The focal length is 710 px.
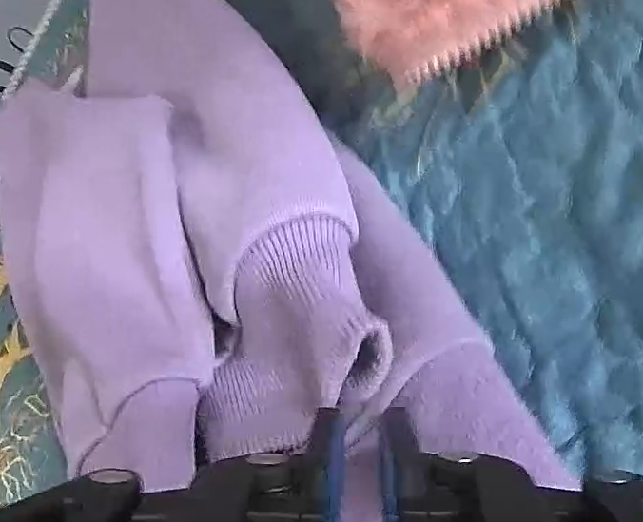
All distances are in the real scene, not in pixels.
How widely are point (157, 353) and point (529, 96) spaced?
14.3 centimetres

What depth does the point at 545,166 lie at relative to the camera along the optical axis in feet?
0.634

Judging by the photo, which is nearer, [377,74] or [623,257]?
[623,257]

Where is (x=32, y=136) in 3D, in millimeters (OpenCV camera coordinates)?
(-174, -74, 395)

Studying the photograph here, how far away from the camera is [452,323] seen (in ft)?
0.573

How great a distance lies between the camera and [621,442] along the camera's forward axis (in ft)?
0.502

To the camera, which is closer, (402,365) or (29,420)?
(402,365)

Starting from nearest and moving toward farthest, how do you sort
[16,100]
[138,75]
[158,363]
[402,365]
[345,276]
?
[402,365]
[345,276]
[158,363]
[138,75]
[16,100]

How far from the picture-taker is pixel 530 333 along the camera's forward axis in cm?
18.0

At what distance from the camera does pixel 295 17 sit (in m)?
0.322

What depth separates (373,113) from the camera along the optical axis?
0.254 meters

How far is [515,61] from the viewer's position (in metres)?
0.211

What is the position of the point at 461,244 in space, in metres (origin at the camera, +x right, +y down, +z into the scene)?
(0.042, -0.005, 0.208)

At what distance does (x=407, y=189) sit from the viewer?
232 mm

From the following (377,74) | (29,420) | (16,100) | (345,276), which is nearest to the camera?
(345,276)

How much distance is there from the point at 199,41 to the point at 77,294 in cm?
12.7

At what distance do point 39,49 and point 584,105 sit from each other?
63.3cm

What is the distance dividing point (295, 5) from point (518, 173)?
6.88 inches

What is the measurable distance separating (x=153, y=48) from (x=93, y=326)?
156mm

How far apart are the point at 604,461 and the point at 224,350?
11.9cm

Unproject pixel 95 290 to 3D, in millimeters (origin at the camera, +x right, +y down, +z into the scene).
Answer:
(-85, 11, 257)

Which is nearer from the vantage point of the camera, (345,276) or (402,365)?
(402,365)

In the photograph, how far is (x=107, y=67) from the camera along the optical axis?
36.8 centimetres
